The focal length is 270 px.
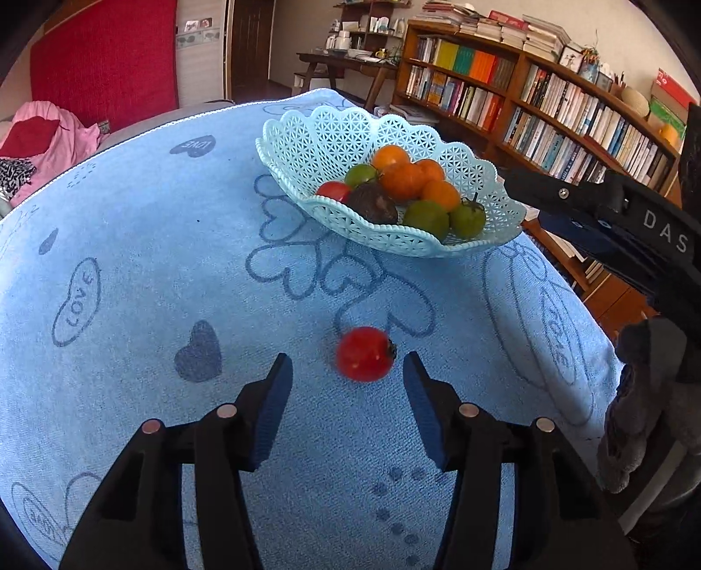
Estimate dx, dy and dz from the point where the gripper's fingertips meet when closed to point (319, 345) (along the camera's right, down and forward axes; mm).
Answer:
(-15, -4, 17)

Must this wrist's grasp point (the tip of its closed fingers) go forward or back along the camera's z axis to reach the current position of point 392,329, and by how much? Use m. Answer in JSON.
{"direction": "forward", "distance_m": 0.027}

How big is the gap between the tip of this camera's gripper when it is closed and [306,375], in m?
0.025

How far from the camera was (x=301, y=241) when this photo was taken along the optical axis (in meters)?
0.190

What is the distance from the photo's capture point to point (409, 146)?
264 millimetres

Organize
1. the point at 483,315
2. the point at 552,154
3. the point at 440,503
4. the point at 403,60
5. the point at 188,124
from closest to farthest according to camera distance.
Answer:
the point at 440,503, the point at 483,315, the point at 188,124, the point at 552,154, the point at 403,60

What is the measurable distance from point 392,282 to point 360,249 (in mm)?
34

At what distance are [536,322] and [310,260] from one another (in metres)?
0.183

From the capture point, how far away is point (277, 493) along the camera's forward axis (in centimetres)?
9.9

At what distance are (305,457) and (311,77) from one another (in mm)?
2910

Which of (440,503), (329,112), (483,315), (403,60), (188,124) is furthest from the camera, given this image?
(403,60)

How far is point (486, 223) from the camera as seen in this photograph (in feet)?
0.652

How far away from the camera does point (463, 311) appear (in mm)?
169

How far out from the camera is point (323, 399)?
0.131 m

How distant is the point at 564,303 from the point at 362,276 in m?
0.205

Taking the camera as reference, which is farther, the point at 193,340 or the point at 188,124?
the point at 188,124

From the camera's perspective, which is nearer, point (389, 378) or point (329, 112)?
point (389, 378)

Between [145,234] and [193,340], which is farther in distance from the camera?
[145,234]

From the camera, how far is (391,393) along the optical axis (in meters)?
0.136

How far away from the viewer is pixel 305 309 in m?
0.159

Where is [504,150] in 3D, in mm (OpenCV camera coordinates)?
(757, -675, 1017)

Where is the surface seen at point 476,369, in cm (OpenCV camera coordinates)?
(7.8, 4.8, 14.5)

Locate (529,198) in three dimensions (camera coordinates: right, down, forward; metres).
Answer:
(0.091, -0.046, 0.108)

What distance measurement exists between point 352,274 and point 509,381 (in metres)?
0.125

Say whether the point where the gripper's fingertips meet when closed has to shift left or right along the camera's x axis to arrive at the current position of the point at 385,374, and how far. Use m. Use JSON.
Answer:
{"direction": "right", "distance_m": 0.019}

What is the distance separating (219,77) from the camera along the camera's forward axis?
2119mm

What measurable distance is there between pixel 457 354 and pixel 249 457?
12.9 cm
